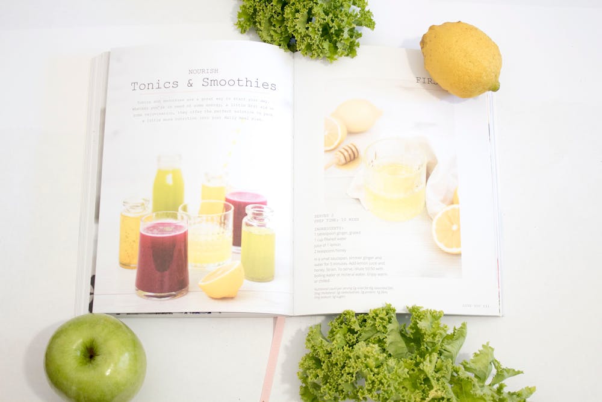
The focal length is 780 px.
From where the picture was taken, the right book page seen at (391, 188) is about 686 mm away.
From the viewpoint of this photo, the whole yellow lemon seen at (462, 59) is 658 mm away.
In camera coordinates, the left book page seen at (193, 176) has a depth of 683 mm.
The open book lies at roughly 689 mm from the camera.
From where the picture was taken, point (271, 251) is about 675 mm away.
